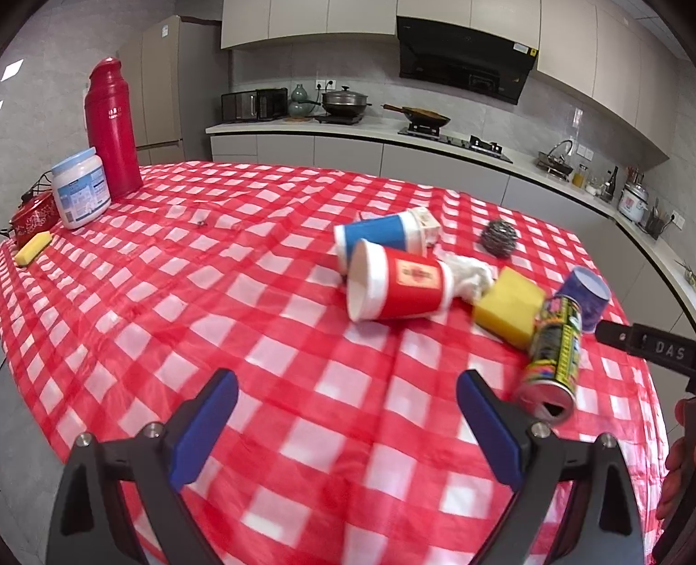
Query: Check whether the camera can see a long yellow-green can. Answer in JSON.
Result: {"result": true}
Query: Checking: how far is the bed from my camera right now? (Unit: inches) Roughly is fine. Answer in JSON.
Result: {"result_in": null}
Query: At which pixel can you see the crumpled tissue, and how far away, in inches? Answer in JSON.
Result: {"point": [469, 273], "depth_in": 10}
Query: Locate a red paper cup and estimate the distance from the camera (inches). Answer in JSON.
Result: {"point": [398, 286], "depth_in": 8}
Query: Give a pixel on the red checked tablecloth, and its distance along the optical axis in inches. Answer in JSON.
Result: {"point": [215, 302], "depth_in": 10}
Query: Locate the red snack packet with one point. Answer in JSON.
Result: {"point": null}
